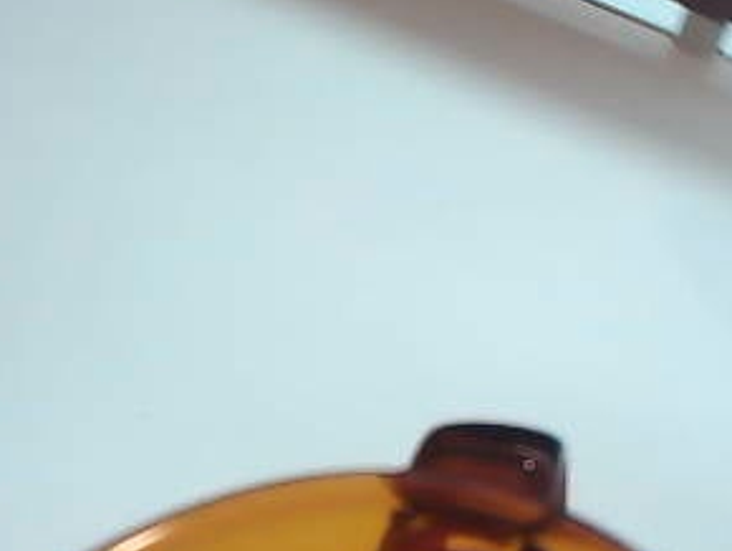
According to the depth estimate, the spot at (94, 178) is 40.4 cm from the camera.
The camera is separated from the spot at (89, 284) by 36.5 cm.
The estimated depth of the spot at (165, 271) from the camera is 37.3 cm.
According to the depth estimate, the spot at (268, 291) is 37.2 cm from the camera.
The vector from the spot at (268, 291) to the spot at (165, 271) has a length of 3.3 cm.
